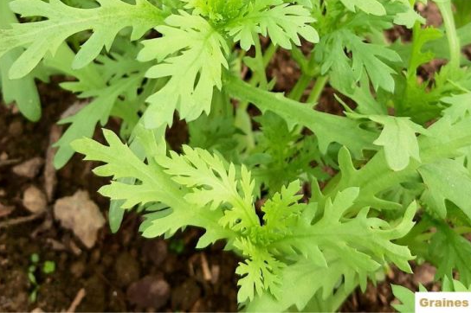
<question>How much jaw opening does the young leaf near <183, 67> require? [centimeters] No need to be exact. Tell me briefly.</question>
<answer>The young leaf near <183, 67> is roughly 3 cm across.</answer>
<question>Jaw opening for the small stone in soil near <80, 216>? [centimeters] No need to be exact. Tell me briefly.</question>
<answer>Edge to edge, the small stone in soil near <80, 216> spans 2 cm.</answer>
